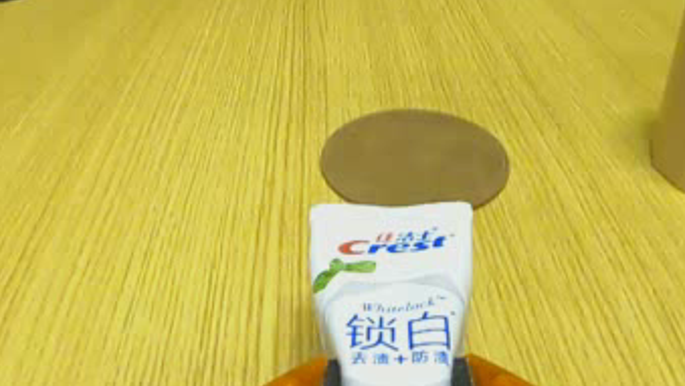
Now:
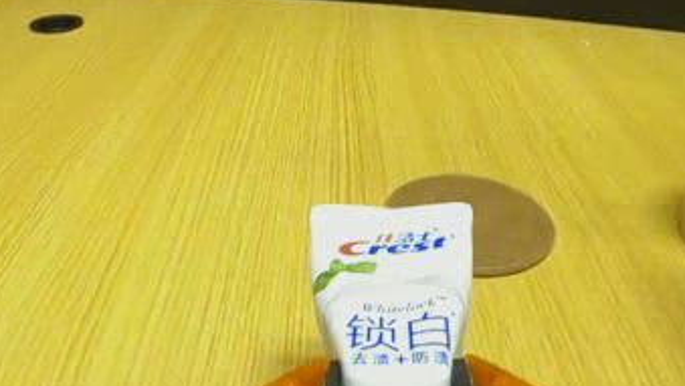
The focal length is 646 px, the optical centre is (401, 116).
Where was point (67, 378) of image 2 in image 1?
out of view
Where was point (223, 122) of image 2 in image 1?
[165, 74]
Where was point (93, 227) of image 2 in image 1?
[27, 191]
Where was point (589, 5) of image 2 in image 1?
out of view
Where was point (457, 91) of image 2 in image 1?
[413, 26]
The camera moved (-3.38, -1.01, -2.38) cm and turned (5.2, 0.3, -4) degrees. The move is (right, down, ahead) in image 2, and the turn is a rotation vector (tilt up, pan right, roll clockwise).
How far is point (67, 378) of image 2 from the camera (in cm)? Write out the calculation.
Match in image 1: out of view, so can't triangulate
Estimated depth ≈ 21.0 cm
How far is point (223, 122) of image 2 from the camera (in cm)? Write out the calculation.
Match in image 1: (165, 74)
Lens distortion: too large to triangulate
Estimated depth ≈ 42.4 cm
